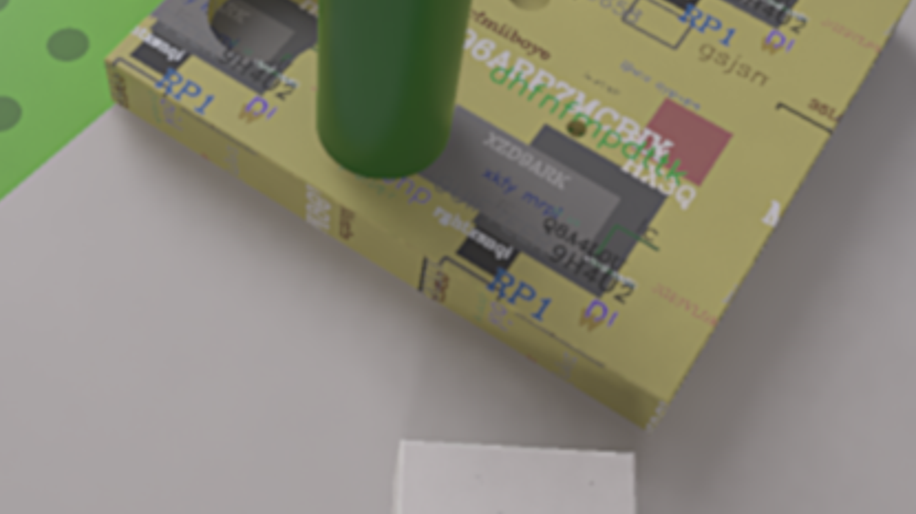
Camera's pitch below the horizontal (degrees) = 61 degrees
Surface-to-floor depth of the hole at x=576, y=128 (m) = 0.003 metres
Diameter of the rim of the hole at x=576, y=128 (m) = 0.005 metres
